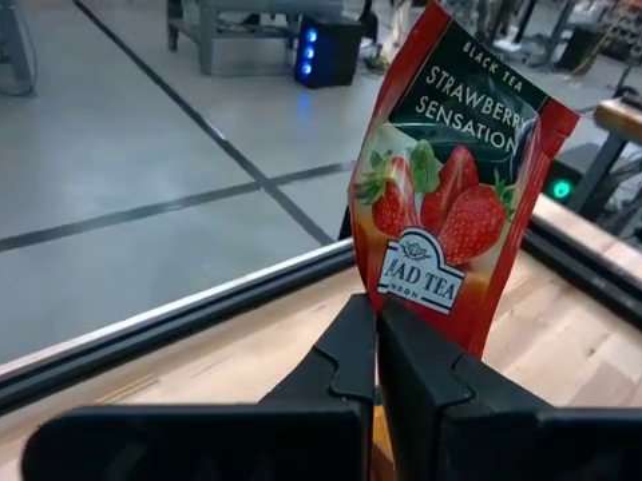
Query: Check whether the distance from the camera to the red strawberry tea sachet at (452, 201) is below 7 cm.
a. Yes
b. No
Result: b
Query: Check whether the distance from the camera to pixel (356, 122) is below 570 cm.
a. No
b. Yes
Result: b
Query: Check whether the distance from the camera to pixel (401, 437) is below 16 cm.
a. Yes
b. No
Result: a
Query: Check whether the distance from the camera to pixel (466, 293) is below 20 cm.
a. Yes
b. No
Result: a
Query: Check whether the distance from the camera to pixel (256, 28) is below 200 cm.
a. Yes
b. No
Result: b
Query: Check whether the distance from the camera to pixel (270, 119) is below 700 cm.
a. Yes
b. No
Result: a
